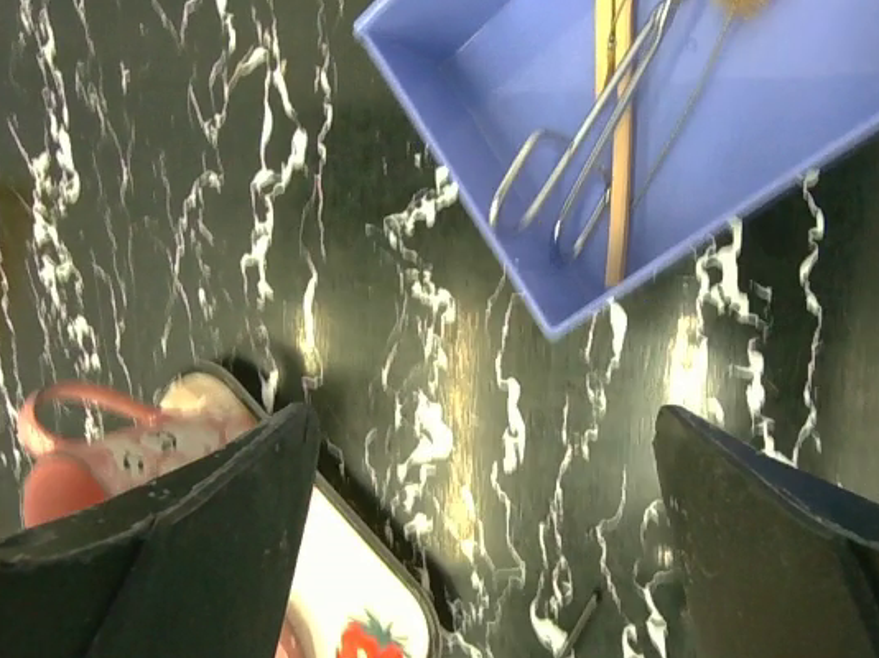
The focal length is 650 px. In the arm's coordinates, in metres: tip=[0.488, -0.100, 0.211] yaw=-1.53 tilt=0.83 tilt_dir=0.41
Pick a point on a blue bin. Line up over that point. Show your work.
Blue bin: pixel (878, 17)
Going straight down, the gripper lands at: (634, 328)
Error right in the picture ≈ 0.104 m
Error up in the picture ≈ 0.137 m
Picture right, in the arm's axes = (cos(yaw), sin(yaw)) = (cos(-1.53), sin(-1.53)) = (0.041, -0.999)
Picture up, in the arm's axes = (-sin(yaw), cos(yaw)) = (0.999, 0.041)
Move = error right × picture right + error up × picture up = 0.104 × (0.041, -0.999) + 0.137 × (0.999, 0.041) = (0.141, -0.098) m
New position = tip + move = (0.488, -0.100) + (0.141, -0.098) = (0.629, -0.198) m
Length of the move = √(0.141² + (-0.098)²) = 0.172 m
Lined up before the move (within 0.02 m)? 0.172 ≥ 0.02, so no
